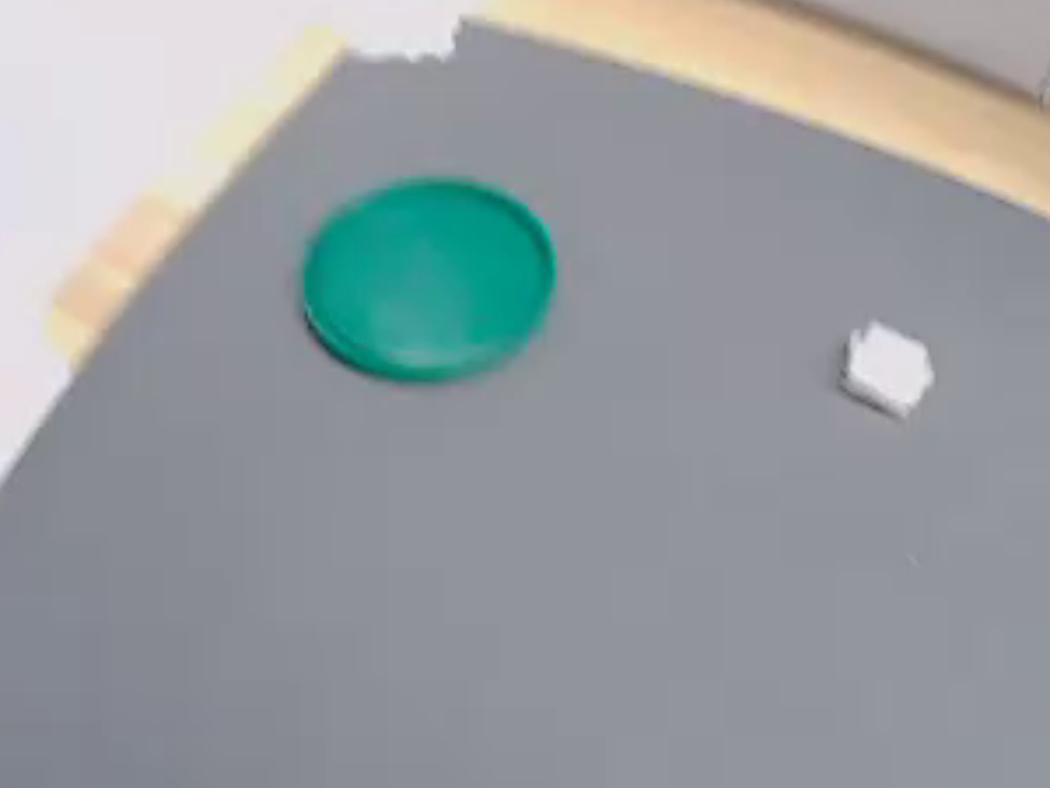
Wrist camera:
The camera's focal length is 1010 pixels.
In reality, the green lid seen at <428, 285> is 8.4 centimetres wide.
